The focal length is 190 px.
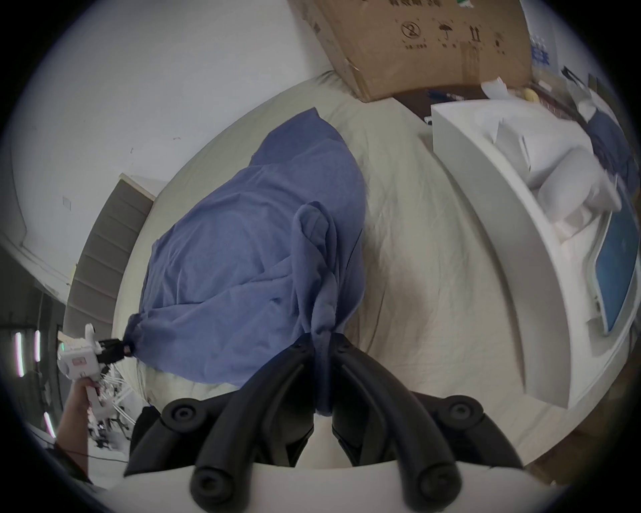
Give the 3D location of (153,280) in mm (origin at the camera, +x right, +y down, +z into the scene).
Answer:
(-444, 62, 374)

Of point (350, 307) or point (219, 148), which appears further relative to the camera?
point (219, 148)

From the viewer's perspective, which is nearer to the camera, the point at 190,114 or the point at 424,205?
the point at 424,205

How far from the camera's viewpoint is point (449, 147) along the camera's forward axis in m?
0.147

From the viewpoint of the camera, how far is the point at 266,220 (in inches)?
9.58

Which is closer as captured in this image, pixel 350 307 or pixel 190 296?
pixel 350 307

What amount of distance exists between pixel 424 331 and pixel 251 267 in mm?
199

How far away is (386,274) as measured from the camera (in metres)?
0.163

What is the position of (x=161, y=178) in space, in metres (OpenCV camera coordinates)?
(-1.135, -0.561, 0.963)

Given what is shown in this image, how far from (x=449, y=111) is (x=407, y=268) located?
6.75 inches

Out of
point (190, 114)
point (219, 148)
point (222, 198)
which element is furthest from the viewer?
point (190, 114)

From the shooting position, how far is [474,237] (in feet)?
0.450

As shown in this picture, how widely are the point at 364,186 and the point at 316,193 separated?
58 mm

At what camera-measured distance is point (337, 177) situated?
0.733ft

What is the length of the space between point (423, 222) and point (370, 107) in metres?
0.293

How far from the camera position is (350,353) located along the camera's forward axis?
79 mm

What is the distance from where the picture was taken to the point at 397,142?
22.0cm

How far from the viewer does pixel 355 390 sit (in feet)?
0.204

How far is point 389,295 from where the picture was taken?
0.155m

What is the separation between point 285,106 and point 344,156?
1.578 feet

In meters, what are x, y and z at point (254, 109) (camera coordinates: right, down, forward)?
(-0.315, -0.713, 0.700)

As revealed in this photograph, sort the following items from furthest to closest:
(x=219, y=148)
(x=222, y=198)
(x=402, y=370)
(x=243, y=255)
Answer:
(x=219, y=148)
(x=222, y=198)
(x=243, y=255)
(x=402, y=370)

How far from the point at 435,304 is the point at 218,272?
0.267 m
